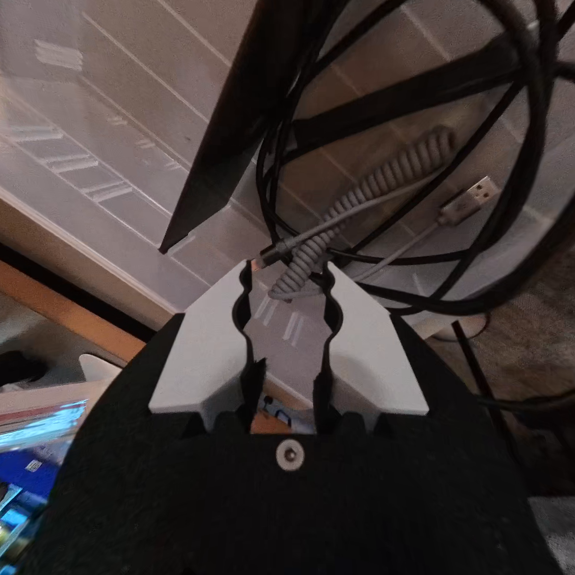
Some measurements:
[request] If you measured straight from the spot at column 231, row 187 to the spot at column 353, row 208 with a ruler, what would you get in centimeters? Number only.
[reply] 8.6
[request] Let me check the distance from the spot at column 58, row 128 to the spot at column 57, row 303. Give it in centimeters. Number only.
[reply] 23.6
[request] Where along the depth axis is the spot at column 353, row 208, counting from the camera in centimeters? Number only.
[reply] 14.7
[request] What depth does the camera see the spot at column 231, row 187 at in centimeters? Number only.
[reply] 17.1
